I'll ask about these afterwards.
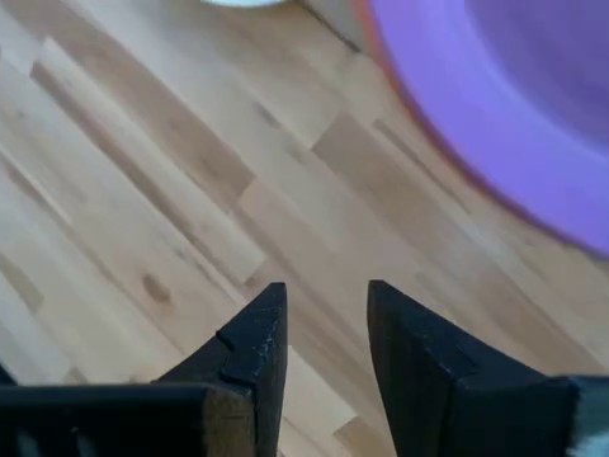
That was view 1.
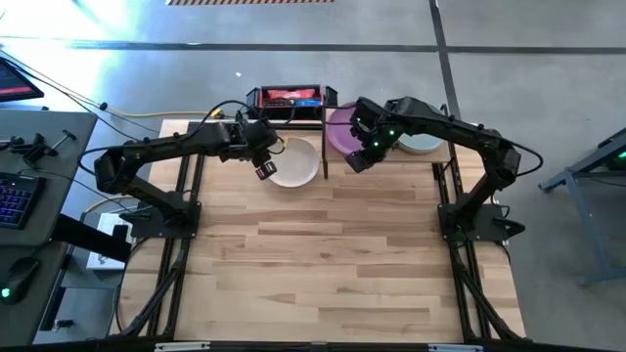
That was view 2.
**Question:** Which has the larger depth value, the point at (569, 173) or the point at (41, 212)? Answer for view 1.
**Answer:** point at (41, 212)

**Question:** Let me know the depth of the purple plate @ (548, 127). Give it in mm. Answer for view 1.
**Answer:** 258

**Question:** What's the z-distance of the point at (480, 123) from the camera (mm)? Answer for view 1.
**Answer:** 268

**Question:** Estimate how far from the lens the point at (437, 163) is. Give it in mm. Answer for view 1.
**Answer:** 282

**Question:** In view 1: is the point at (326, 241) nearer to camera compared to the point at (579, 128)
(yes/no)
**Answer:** No.

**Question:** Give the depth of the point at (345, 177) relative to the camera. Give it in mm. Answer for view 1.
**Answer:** 302

